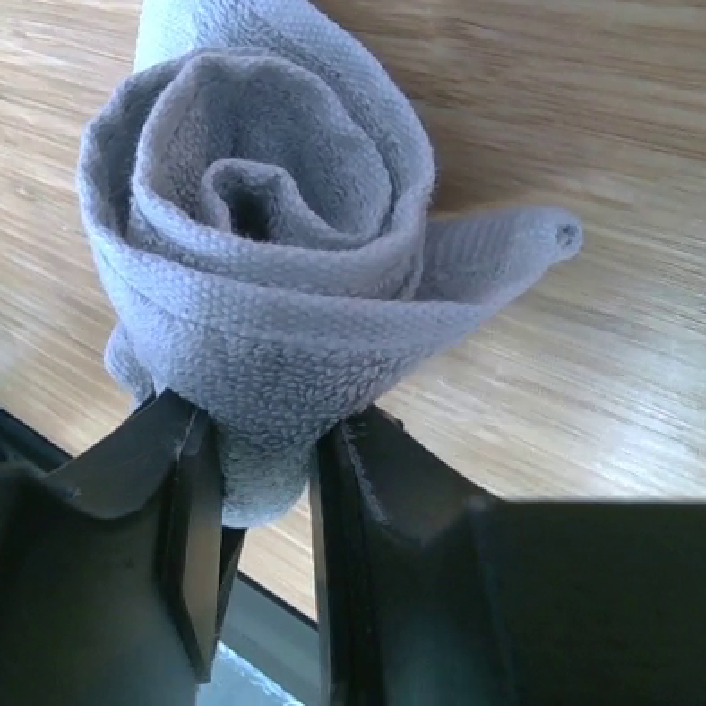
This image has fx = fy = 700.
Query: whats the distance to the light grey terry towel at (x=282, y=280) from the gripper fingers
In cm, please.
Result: 5.6 cm.
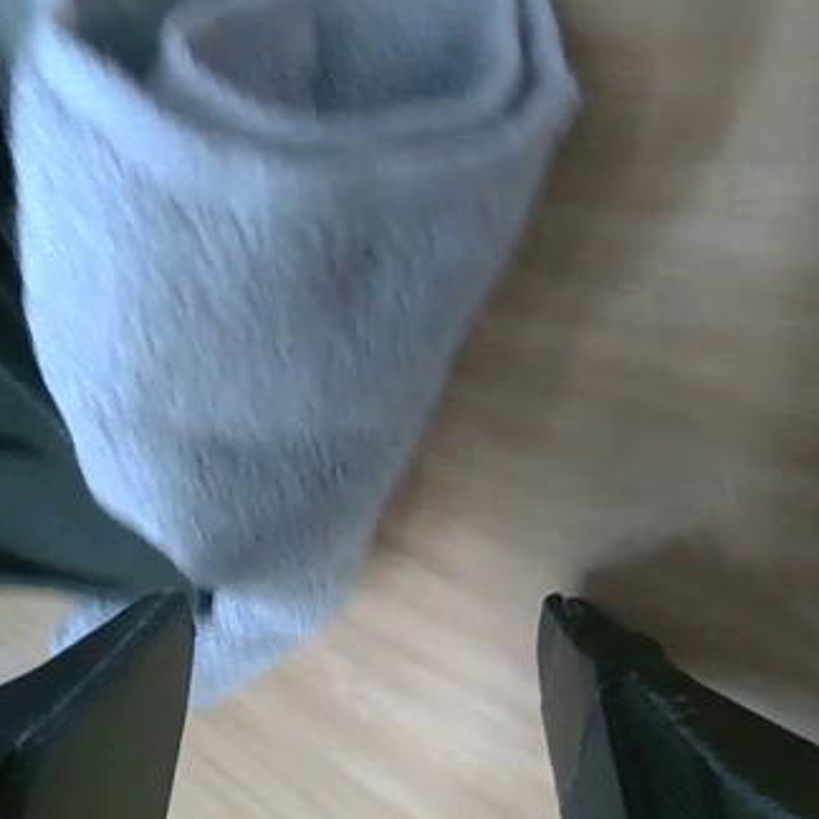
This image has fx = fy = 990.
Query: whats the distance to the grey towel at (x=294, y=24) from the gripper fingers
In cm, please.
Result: 8.2 cm.
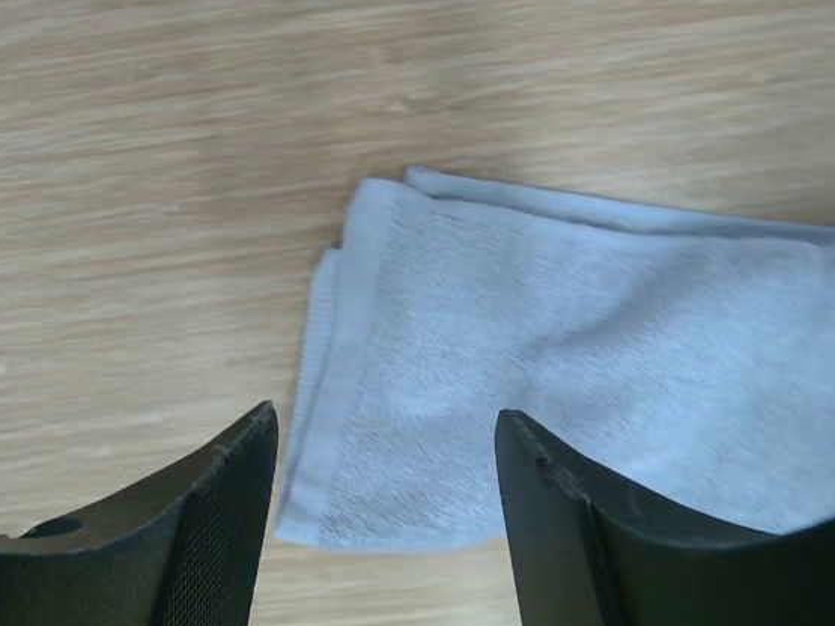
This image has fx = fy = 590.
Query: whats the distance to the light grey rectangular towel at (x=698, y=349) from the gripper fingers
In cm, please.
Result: 13.9 cm.
